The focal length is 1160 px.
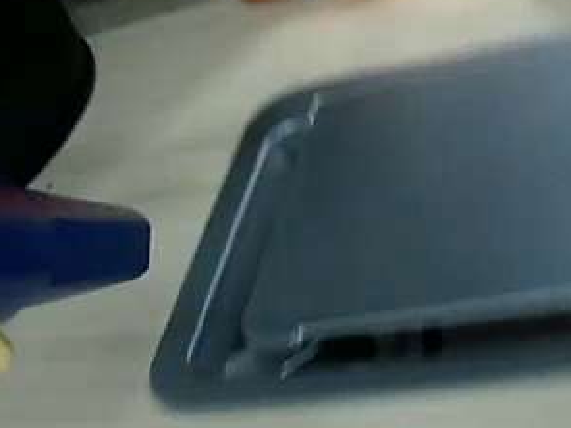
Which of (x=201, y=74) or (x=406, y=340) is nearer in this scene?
(x=406, y=340)

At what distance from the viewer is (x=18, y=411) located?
26.1 cm

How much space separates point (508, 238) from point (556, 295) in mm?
22

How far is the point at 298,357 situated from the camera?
0.772 feet

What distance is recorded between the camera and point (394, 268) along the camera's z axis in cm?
24.3

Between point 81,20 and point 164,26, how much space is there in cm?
5.6

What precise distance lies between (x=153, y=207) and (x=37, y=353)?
2.16 inches

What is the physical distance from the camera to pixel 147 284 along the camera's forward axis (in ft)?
0.916

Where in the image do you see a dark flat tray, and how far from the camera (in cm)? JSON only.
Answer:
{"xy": [548, 199], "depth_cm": 23.9}

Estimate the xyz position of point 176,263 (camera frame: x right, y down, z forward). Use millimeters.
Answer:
(-27, 12, 282)

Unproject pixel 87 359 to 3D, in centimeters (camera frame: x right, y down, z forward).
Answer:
(-4.7, 3.4, 26.5)

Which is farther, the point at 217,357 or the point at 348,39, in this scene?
the point at 348,39

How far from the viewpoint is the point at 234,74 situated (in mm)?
349

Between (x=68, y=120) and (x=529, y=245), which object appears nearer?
(x=529, y=245)

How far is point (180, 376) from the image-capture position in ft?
0.800

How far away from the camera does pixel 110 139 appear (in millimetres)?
349

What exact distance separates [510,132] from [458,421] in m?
0.084

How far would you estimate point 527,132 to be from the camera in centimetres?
26.1
